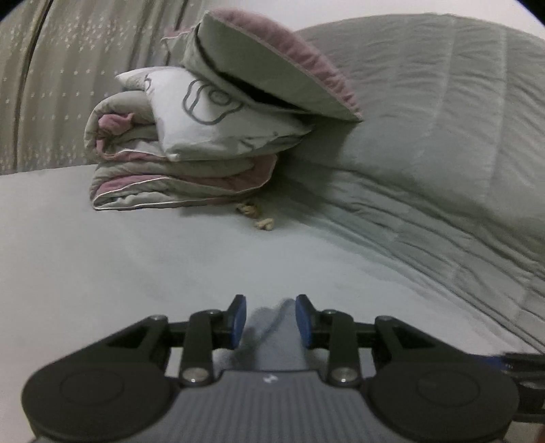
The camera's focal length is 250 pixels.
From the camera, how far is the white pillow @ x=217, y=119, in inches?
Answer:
17.5 in
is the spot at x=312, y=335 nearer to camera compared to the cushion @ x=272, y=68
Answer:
yes
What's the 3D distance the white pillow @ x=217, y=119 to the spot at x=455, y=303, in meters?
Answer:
0.515 m
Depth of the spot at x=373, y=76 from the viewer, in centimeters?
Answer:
48.3 cm
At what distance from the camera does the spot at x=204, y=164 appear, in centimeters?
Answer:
53.1 cm
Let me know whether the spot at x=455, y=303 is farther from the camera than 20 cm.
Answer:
yes
